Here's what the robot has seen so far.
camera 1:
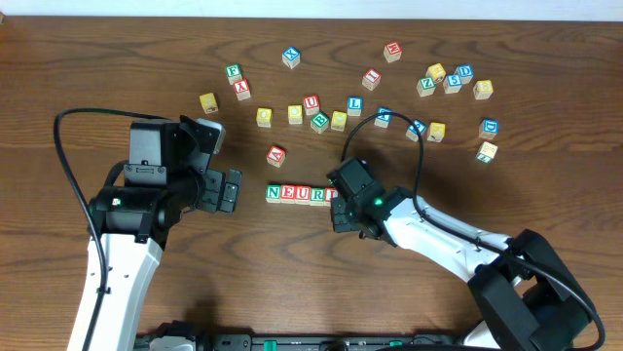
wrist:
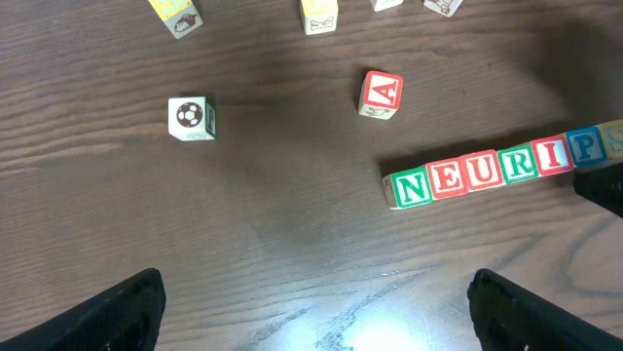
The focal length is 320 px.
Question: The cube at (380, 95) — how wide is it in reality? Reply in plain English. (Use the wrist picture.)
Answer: Looks like 3.3 cm.

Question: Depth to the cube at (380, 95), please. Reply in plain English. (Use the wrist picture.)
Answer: Close to 26.0 cm.

